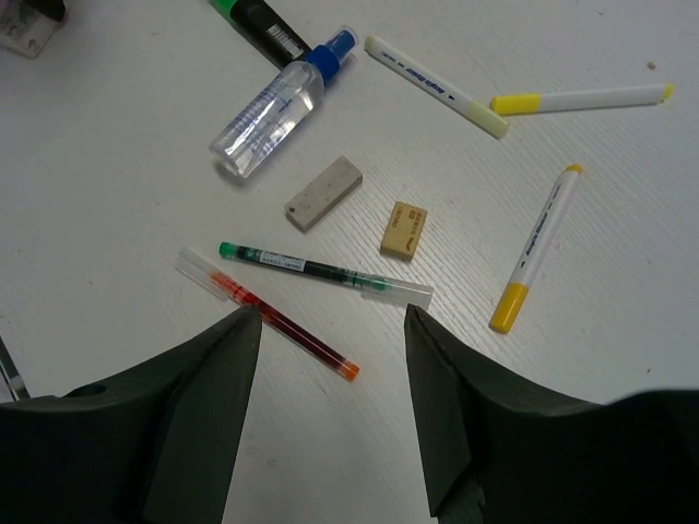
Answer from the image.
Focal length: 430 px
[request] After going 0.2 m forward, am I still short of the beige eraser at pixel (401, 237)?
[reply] no
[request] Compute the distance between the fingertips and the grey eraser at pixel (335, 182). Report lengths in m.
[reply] 0.156 m
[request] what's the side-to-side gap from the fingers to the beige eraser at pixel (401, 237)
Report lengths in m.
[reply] 0.038 m to the right
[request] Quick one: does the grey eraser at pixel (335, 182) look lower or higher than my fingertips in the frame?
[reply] higher
